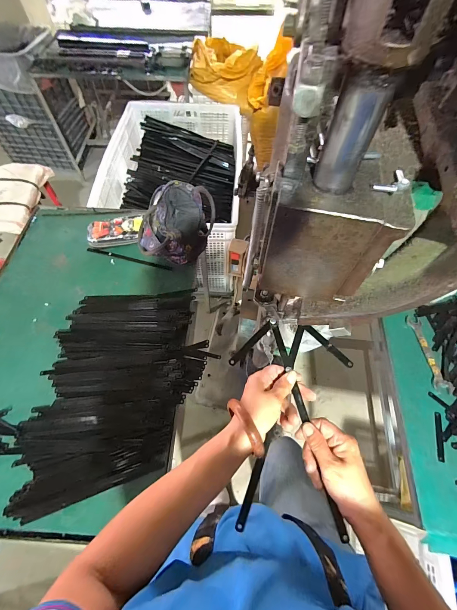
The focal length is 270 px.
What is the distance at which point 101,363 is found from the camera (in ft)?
2.45

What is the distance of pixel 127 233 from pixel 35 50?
69.99 inches

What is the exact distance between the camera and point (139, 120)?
173.2cm

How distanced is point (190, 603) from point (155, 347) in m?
0.56

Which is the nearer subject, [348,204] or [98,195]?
[348,204]

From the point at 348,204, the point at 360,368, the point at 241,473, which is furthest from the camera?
the point at 360,368

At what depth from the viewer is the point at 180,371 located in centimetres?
72.1

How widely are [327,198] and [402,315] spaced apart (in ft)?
2.25

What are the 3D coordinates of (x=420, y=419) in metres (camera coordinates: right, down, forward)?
(0.437, 0.260, 0.620)

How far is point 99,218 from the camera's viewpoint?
3.382ft

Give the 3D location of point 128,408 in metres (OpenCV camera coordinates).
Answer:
(-0.249, 0.258, 0.682)

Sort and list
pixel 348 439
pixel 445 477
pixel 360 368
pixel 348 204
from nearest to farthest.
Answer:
pixel 348 204 → pixel 348 439 → pixel 445 477 → pixel 360 368

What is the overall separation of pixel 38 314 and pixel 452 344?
1.17 metres

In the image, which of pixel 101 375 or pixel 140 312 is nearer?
pixel 101 375

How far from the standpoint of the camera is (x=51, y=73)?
1.77 m

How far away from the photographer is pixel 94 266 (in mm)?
915

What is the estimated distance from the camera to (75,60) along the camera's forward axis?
163.2 cm

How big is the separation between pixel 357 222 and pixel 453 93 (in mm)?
157

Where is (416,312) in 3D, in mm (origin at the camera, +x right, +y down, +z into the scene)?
(526, 21, 764)

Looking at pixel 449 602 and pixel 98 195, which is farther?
pixel 98 195

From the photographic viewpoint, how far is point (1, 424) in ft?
2.20

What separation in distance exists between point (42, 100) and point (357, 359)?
259.4 centimetres

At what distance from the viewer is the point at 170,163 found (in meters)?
1.77
